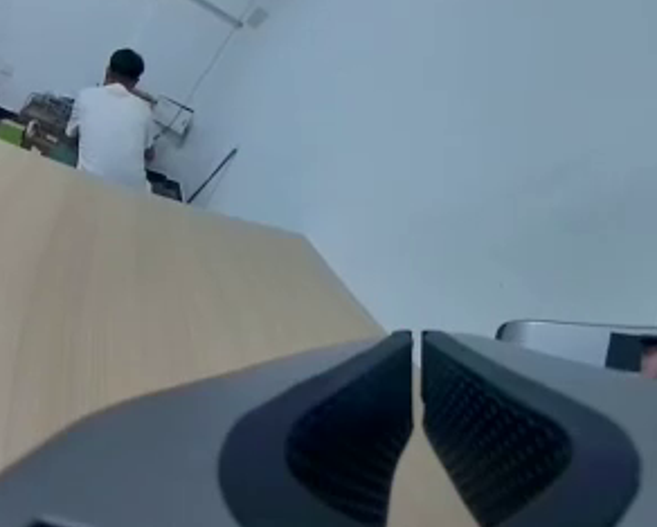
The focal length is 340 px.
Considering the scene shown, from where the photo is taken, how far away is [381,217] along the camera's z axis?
0.91m

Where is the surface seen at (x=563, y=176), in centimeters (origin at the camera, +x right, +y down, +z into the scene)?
(43.9, -14.4, 52.6)

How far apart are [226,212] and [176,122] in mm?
1358

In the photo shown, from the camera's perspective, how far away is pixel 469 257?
0.68 metres

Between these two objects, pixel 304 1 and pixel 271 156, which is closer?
pixel 271 156

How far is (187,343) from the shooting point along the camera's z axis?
0.54 meters

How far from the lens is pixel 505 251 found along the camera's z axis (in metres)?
0.62

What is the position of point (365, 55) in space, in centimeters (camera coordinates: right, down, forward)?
(11.1, -75.6, 108.7)

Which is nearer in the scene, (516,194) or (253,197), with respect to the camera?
(516,194)

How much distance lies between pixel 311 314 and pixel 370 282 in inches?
8.10

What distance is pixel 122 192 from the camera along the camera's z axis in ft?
2.65

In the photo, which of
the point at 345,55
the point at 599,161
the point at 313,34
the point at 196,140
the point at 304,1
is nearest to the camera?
the point at 599,161

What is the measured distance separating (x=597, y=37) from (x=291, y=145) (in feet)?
3.85

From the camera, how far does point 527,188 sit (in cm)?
58.6

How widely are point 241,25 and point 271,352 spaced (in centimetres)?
276.9

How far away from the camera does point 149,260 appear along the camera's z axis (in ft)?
2.16

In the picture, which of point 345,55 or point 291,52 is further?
point 291,52

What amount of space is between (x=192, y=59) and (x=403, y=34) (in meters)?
2.17

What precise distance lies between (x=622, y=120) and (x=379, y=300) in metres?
0.68

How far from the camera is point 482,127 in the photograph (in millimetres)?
679

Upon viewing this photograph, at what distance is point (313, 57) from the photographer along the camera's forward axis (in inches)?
55.40

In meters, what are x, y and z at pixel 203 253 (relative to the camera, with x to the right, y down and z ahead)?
(-0.279, -0.016, 0.781)

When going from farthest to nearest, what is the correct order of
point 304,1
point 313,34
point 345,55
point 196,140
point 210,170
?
point 196,140 → point 210,170 → point 304,1 → point 313,34 → point 345,55
